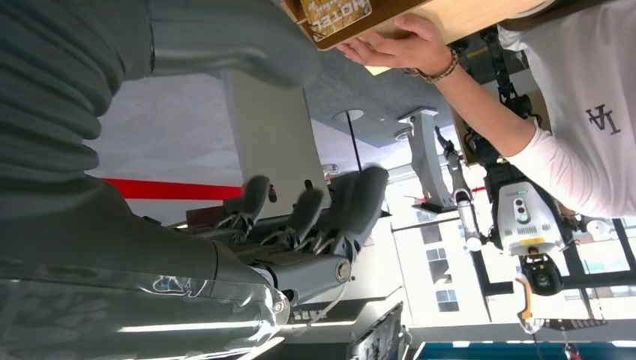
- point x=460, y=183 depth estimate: 1.9m.
